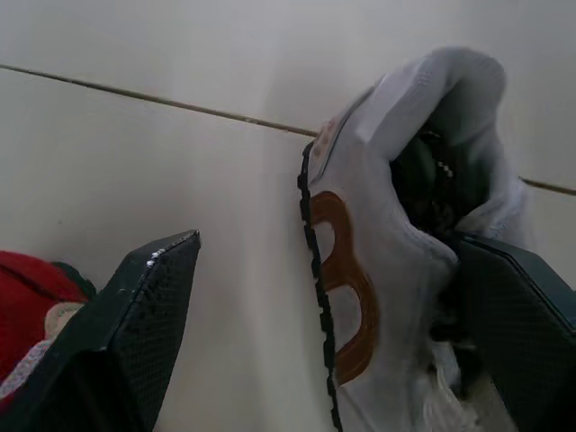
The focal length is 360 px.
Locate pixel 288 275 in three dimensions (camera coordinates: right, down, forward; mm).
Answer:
(-1, 22, 132)

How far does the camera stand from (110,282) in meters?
0.068

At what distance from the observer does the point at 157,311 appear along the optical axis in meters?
0.072

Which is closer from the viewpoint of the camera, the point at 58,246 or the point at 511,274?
the point at 511,274

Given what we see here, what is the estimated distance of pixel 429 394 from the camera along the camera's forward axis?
0.287 feet

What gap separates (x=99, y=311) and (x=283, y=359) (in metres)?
0.076

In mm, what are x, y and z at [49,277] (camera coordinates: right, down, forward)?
(-77, 19, 110)

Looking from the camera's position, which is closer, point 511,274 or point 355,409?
point 511,274

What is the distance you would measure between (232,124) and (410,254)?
91mm

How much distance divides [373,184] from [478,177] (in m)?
0.031

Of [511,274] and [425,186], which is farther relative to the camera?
[425,186]

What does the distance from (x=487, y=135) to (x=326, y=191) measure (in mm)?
47

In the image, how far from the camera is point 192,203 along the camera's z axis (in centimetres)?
13.5

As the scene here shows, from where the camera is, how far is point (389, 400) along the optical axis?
93mm

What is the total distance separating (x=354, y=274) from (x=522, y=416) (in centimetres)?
4.8

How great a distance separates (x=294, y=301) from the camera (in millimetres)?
129

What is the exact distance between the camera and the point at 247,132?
14.3cm

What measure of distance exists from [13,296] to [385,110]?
0.118 metres

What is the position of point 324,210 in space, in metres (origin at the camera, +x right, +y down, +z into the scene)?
(0.010, -0.002, 0.114)

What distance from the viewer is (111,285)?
67 mm

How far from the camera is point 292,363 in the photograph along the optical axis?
4.84 inches
